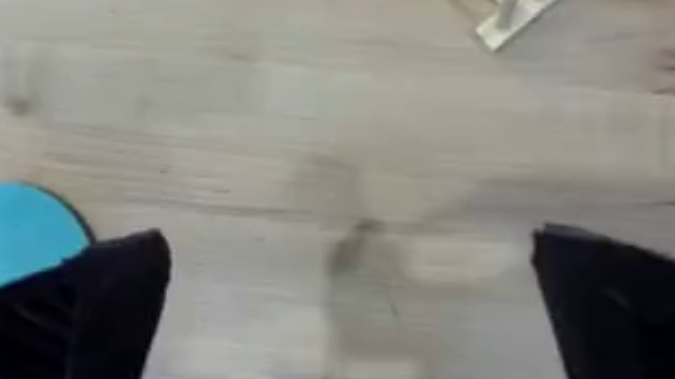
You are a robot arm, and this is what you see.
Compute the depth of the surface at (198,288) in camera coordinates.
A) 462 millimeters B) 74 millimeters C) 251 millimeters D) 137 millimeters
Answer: A
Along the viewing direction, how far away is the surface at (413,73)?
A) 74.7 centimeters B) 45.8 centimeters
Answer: B
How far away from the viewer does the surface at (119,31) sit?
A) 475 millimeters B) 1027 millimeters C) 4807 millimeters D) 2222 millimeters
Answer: A
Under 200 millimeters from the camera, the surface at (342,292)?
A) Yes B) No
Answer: B
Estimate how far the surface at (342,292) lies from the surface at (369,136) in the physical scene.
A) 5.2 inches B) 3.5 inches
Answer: B
